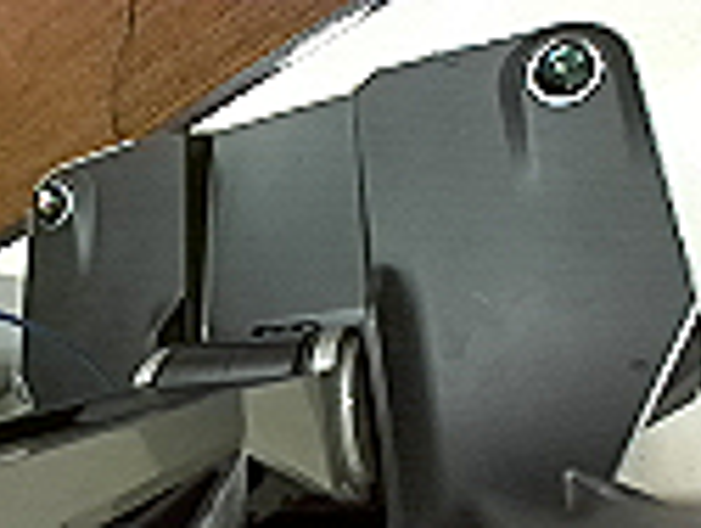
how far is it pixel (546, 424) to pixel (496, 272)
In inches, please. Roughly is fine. Just about 5 in.
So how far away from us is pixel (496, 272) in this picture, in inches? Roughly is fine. Somewhere near 16 in.
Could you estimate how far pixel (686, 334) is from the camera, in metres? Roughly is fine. Depth: 0.37 m.
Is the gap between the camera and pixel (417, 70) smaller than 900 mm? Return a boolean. true
